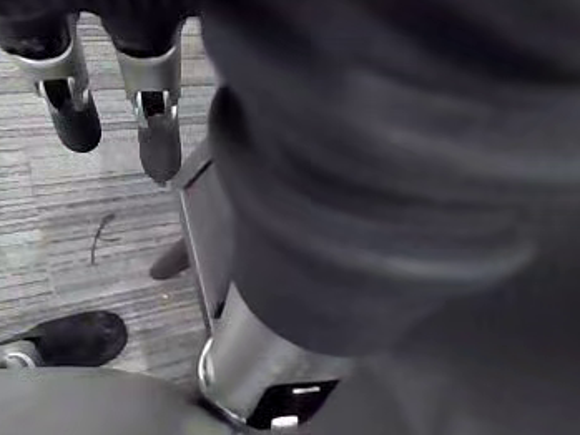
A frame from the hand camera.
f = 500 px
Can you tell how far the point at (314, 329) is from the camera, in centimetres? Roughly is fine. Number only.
9

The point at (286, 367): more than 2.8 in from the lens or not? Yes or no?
yes

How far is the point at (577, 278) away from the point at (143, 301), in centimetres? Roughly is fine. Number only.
51

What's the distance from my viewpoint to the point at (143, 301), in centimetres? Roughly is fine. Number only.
58

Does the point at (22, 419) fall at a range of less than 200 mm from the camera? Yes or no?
yes

